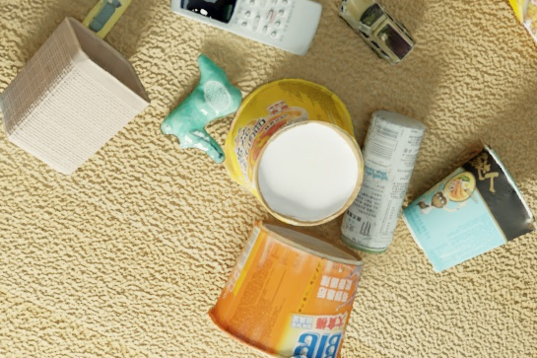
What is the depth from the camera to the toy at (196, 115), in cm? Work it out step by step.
Edges: (224, 71), (181, 148)
True size across the view ≈ 9.0 cm
Size in pixels = √((224 − 181)² + (148 − 71)²) = 88 px
Focal length ≈ 900 px
Distance from the camera = focal length × true size / size in pixels = 900 × 9.0 / 88 = 92.0 cm
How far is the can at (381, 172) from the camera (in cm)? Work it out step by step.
Edges: (401, 114), (361, 250)
True size across the view ≈ 15.1 cm
Size in pixels = √((401 − 361)² + (250 − 114)²) = 142 px
Distance from the camera = focal length × true size / size in pixels = 900 × 15.1 / 142 = 95.7 cm
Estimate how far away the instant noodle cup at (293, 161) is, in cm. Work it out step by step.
Edges: (293, 79), (293, 225)
True size across the view ≈ 14.7 cm
Size in pixels = 225 − 79 = 146 px
Distance from the camera = focal length × true size / size in pixels = 900 × 14.7 / 146 = 90.6 cm
